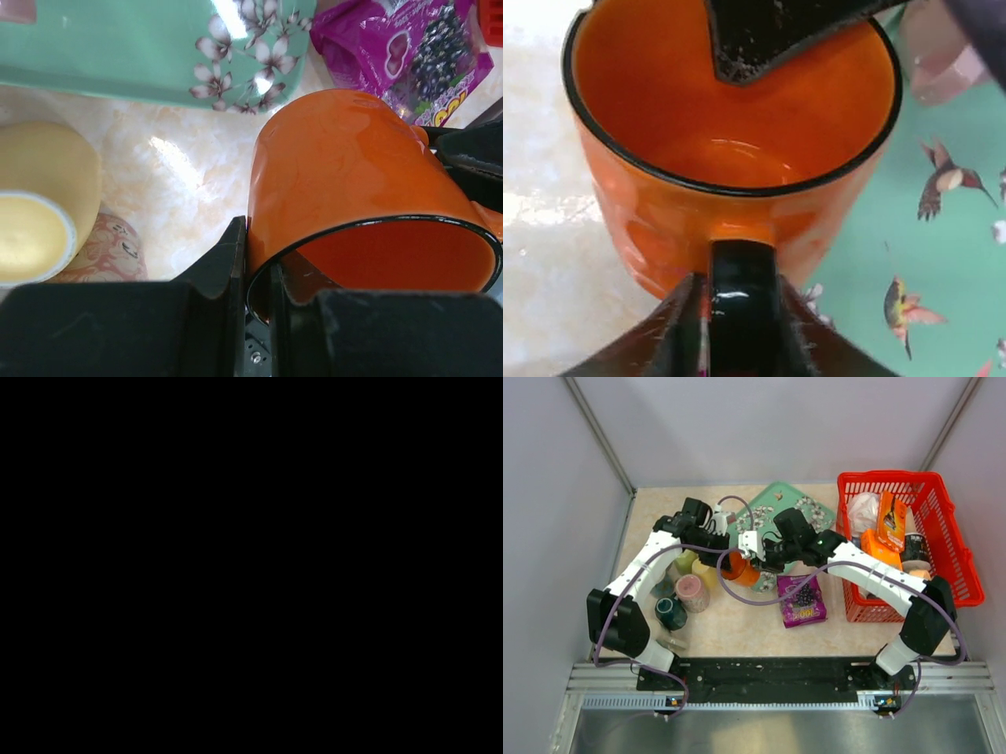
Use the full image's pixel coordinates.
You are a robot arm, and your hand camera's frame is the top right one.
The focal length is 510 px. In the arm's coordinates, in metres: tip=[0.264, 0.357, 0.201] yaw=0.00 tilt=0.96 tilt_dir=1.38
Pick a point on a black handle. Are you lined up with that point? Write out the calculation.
Black handle: at (743, 307)
Where the gripper would land, going straight down: (735, 288)
Error right in the picture ~ -0.005 m
Error up in the picture ~ -0.002 m
Picture right, in the arm's axes = (cos(yaw), sin(yaw)) = (cos(0.00), sin(0.00)) = (1.000, 0.000)
Picture up, in the arm's axes = (-sin(yaw), cos(yaw)) = (0.000, 1.000)
Move = error right * picture right + error up * picture up = -0.005 * (1.000, 0.000) + (-0.002) * (0.000, 1.000) = (-0.005, -0.002) m
Target = tip + move = (0.264, 0.357) + (-0.005, -0.002) = (0.259, 0.355) m
Distance to move = sqrt((-0.005)**2 + (-0.002)**2) = 0.005 m
Lined up (within 0.02 m)? 0.005 < 0.02, so yes
